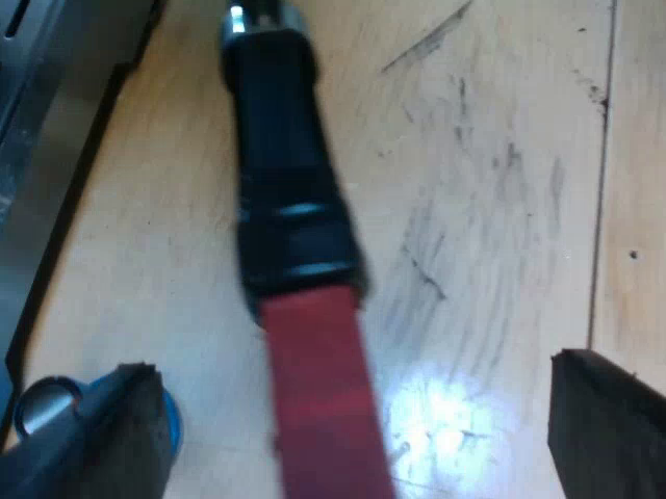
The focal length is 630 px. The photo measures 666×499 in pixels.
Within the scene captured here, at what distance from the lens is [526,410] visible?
0.265 meters

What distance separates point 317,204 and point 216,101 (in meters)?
0.223

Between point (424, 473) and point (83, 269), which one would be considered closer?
point (424, 473)

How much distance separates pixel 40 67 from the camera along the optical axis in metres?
0.279

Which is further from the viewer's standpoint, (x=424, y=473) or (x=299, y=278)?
(x=424, y=473)

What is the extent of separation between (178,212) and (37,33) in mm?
99

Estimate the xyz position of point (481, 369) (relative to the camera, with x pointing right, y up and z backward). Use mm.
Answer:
(60, -45, -272)

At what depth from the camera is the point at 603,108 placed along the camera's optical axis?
31.6 centimetres

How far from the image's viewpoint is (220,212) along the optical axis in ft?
1.008

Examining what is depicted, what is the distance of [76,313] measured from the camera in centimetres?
29.2

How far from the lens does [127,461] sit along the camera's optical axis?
101mm

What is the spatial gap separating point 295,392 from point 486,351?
17.5cm

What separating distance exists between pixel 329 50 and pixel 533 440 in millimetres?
220

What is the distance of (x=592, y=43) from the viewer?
1.086 ft

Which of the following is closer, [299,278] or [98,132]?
[299,278]

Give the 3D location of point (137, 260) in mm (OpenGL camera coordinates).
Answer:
(-96, 3, -300)

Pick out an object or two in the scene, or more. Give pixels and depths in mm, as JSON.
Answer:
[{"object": "wooden table", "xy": [489, 187], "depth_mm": 304}, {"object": "black handle", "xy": [281, 156], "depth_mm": 136}, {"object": "blue tamper", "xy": [47, 405], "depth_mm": 209}]

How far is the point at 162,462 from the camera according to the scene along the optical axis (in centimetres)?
11.8
